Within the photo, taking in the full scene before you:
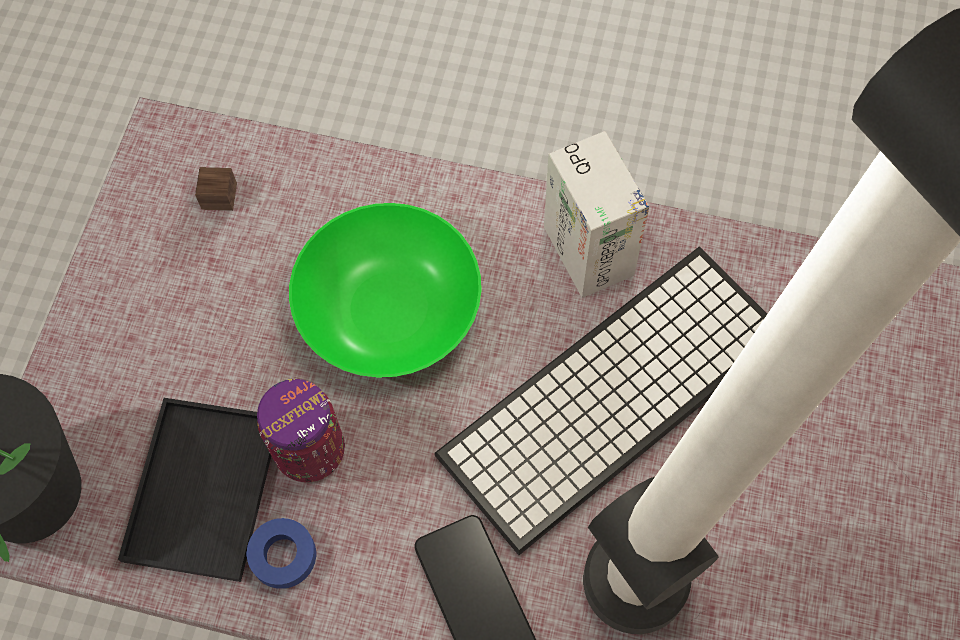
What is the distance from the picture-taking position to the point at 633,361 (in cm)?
128.0

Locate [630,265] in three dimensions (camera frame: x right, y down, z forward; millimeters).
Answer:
(155, -56, 1307)

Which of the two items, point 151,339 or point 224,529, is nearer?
point 224,529

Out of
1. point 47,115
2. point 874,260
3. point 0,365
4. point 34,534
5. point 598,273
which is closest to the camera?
point 874,260

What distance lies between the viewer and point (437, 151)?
211.5 centimetres

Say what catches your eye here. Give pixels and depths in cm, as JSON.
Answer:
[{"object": "cube", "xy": [216, 188], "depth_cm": 134.8}]

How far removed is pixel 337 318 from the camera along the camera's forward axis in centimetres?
131.5

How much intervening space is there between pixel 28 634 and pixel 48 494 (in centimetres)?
77.3

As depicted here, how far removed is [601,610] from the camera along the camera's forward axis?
3.820ft

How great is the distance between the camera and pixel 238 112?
2.152 meters

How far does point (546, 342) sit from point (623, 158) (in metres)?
0.864

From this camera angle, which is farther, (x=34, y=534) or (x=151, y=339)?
(x=151, y=339)

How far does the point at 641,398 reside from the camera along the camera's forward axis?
1263 mm

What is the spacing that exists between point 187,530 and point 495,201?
473 millimetres

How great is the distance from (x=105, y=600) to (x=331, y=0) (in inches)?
52.42

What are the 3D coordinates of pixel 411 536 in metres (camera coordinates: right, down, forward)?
(-0.067, 0.210, 1.228)

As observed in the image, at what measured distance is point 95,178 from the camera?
2.105 metres

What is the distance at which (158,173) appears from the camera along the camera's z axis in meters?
1.397
